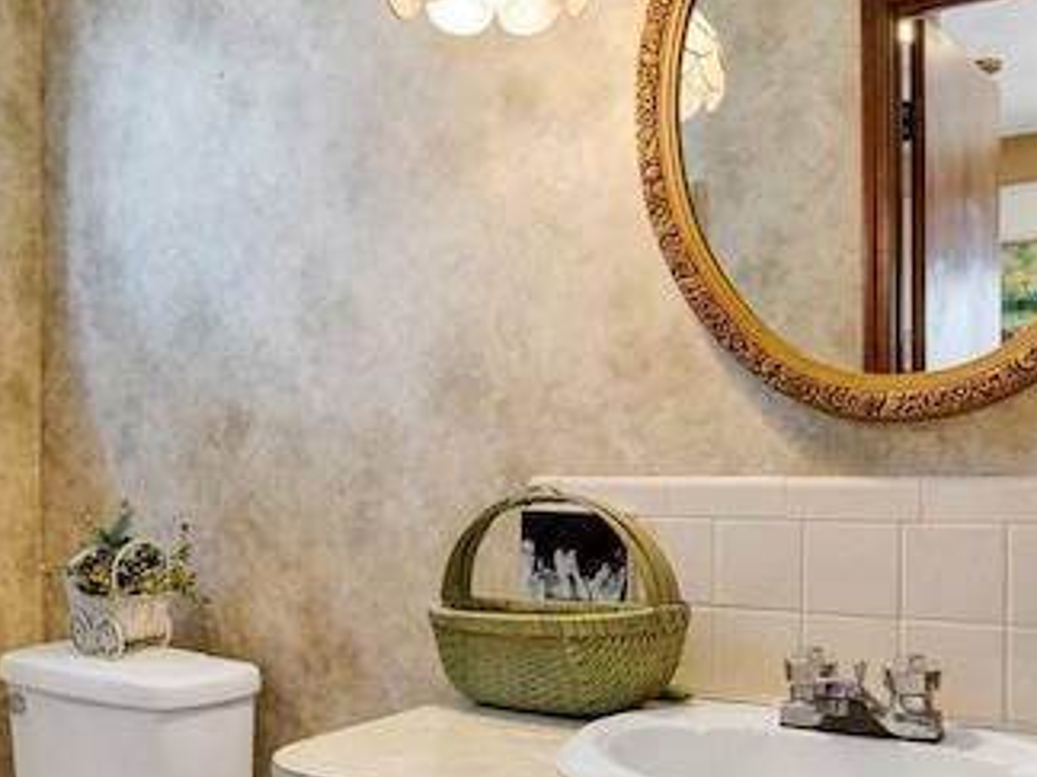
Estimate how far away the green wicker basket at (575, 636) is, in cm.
130.7
